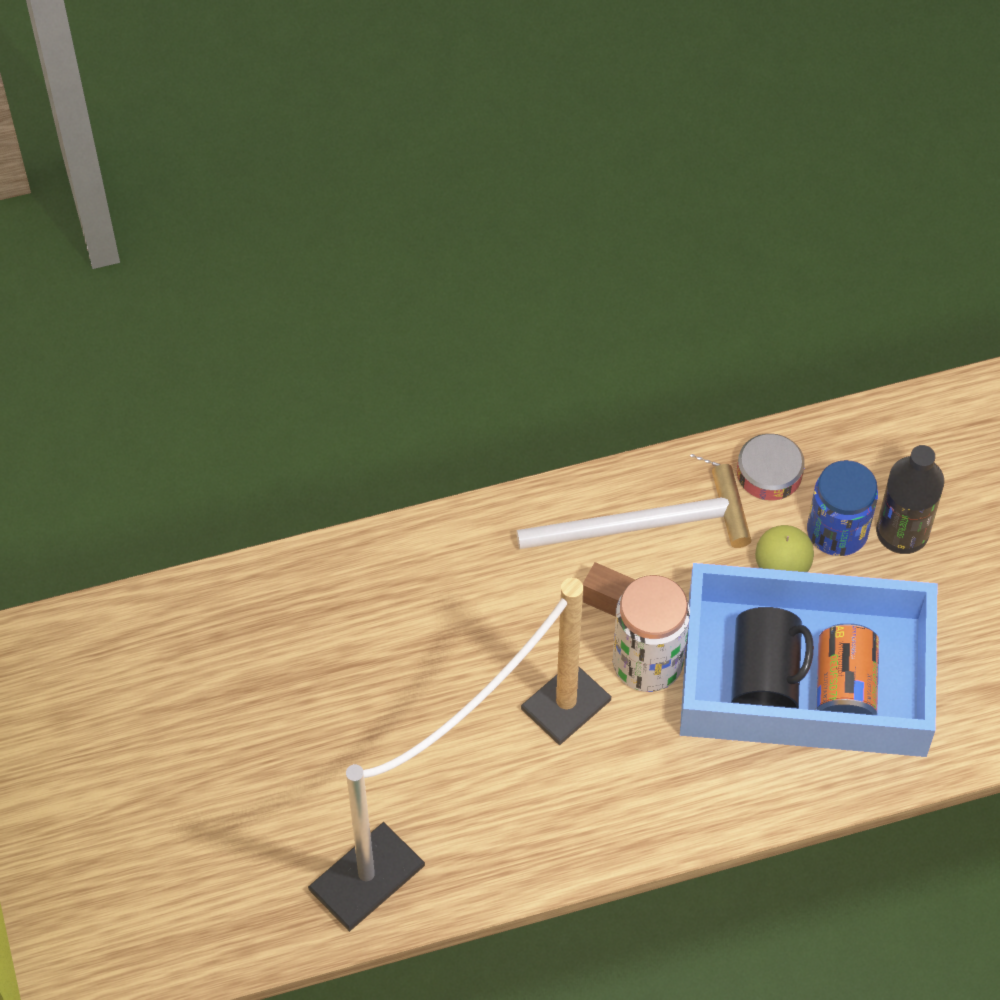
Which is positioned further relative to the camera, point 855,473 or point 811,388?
point 811,388

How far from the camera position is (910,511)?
10.483 feet

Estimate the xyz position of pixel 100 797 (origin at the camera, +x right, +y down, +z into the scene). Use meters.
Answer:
(-0.480, 0.358, 3.116)

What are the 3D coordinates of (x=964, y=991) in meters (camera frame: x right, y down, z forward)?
(0.691, 0.731, 3.852)

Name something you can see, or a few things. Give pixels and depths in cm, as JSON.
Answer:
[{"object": "hammer", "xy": [653, 518], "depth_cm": 328.6}, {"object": "bottle", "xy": [910, 502], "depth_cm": 317.8}]

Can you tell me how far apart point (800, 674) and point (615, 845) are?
30.0 cm

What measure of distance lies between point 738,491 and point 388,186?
1.491 meters

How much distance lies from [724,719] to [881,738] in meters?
0.190

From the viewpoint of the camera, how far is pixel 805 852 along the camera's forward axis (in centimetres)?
396.4

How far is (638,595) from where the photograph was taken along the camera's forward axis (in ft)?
10.113

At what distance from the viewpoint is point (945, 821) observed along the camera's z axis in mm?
3990

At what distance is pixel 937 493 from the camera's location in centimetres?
317.9

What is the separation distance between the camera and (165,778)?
3.129 meters

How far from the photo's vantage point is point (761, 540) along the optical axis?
3.237 m

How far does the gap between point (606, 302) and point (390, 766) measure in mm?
1766

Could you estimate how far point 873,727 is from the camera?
3.088 meters

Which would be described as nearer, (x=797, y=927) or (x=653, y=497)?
(x=653, y=497)
